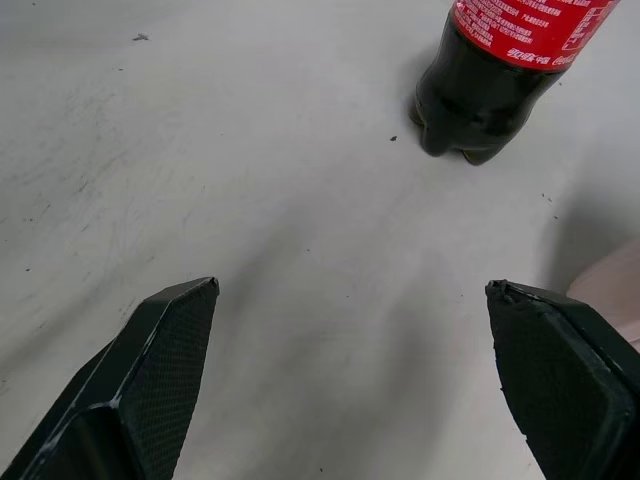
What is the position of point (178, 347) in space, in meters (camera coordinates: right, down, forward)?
(-0.026, 0.021, 0.076)

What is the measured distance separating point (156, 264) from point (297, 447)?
0.279 feet

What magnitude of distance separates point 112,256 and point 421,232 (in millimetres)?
129

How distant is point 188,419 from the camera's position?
0.08 meters

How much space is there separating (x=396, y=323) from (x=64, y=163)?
0.16m

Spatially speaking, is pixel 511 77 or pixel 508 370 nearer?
pixel 508 370

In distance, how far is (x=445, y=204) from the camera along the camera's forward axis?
187 mm

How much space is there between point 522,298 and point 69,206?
0.17 meters

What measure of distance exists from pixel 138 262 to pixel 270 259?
0.05 meters

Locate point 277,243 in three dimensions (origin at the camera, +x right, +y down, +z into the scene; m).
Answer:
(-0.015, 0.001, 0.165)

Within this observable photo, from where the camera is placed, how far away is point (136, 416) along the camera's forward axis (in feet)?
0.20

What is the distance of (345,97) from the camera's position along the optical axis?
8.46 inches

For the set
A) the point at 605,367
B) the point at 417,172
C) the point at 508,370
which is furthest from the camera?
the point at 417,172

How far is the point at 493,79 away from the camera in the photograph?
16.1 centimetres

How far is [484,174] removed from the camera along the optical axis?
200mm

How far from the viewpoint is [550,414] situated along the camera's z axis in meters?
0.07

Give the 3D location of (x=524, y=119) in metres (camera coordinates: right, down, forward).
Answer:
(0.098, -0.056, 0.181)

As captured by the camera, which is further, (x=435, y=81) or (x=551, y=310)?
(x=435, y=81)

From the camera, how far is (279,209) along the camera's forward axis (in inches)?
6.82

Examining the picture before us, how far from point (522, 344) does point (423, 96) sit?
14.3cm

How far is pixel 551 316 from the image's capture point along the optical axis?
7.3 centimetres

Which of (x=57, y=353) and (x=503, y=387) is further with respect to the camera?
(x=57, y=353)

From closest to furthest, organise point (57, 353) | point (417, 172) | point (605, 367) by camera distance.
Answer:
point (605, 367) → point (57, 353) → point (417, 172)
